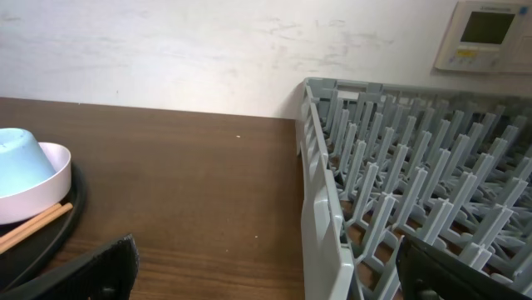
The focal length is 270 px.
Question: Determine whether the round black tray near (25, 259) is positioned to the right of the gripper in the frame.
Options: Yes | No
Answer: No

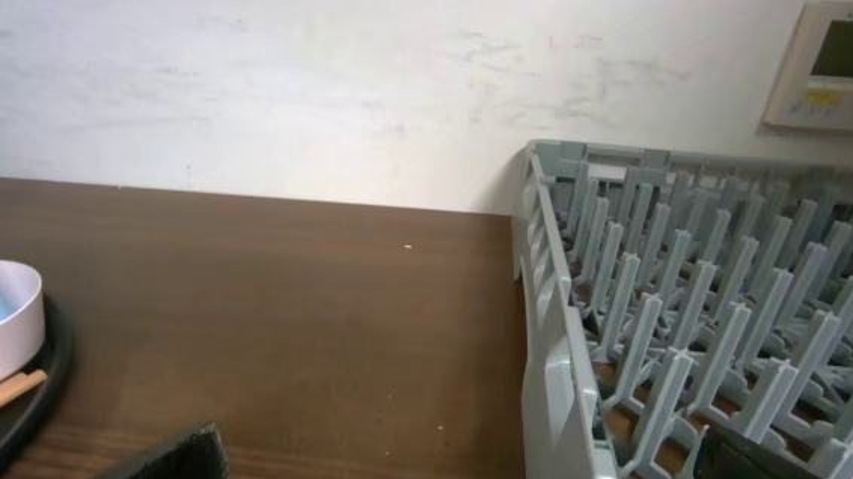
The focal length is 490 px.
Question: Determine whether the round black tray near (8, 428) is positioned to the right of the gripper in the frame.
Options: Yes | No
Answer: No

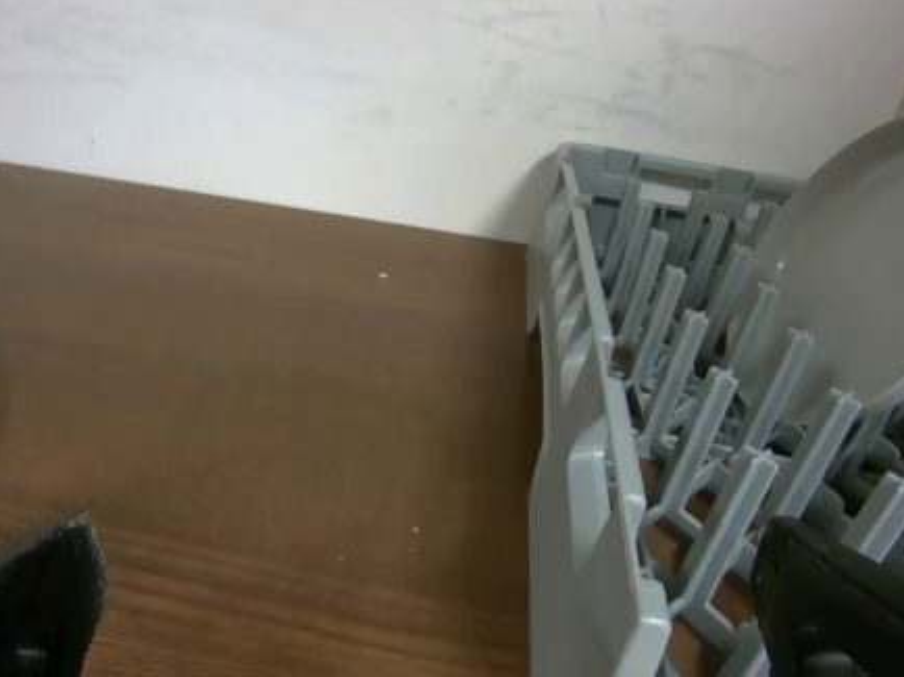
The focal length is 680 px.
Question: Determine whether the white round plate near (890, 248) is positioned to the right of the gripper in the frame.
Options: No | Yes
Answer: Yes

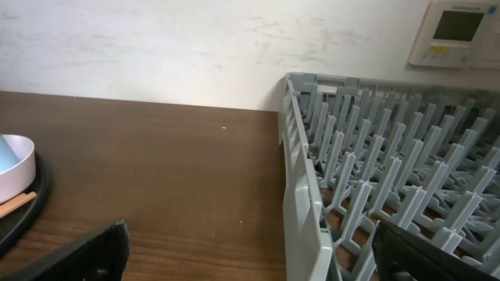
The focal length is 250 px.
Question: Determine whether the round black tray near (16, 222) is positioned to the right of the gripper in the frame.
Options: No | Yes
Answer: No

